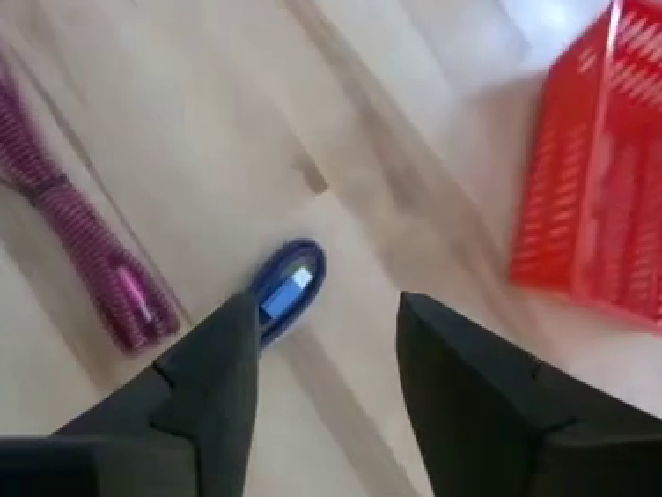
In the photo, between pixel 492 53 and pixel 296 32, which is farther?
pixel 492 53

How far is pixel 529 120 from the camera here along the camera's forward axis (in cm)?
30.7

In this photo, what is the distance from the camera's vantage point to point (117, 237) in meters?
0.23

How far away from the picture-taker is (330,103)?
0.883ft

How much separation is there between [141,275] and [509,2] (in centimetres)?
24.1

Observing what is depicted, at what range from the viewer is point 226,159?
0.25 m

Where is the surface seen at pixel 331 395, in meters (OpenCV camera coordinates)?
(0.000, 0.064, 0.255)

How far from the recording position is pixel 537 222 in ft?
0.94

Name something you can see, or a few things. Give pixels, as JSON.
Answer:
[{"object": "blue usb cable", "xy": [287, 284]}]

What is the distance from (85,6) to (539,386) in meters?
0.24

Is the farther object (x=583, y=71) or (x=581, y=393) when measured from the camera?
(x=583, y=71)

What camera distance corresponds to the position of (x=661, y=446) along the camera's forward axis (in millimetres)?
48

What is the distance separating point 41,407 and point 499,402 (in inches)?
7.85

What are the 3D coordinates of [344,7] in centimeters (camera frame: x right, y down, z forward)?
(0.6, -11.8, 27.7)

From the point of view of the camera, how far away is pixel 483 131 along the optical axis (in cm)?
29.7

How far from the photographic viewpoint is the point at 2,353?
21.2 cm

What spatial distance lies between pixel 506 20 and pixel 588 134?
0.09 meters

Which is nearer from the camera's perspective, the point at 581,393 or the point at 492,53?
the point at 581,393
